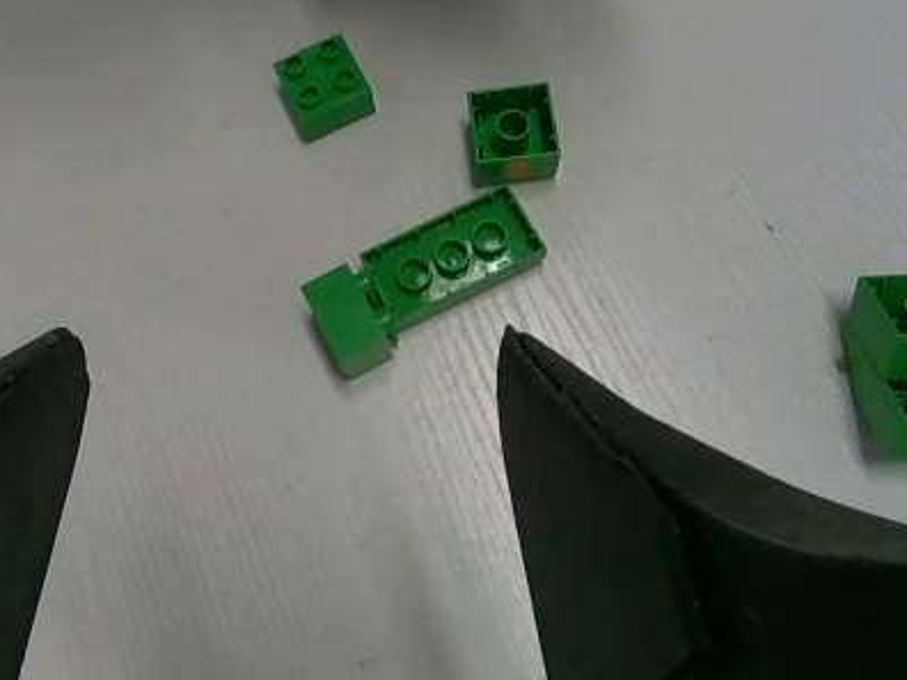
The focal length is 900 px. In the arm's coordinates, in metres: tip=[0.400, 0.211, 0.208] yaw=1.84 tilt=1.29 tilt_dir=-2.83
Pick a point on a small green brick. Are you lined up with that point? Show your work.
Small green brick: pixel (324, 85)
Going straight down, the gripper lands at: (375, 504)
Offset right in the image ~ -0.017 m
Offset up in the image ~ 0.162 m
Image right, in the arm's axes = (cos(yaw), sin(yaw)) = (cos(1.84), sin(1.84)) = (-0.266, 0.964)
Image up, in the arm's axes = (-sin(yaw), cos(yaw)) = (-0.964, -0.266)
Move = offset right * image right + offset up * image up = -0.017 * (-0.266, 0.964) + 0.162 * (-0.964, -0.266) = (-0.152, -0.059) m
Target = tip + move = (0.400, 0.211) + (-0.152, -0.059) = (0.248, 0.152) m
Length of the move = sqrt((-0.152)**2 + (-0.059)**2) = 0.163 m
Lined up (within 0.02 m)? 0.163 >= 0.02, so no
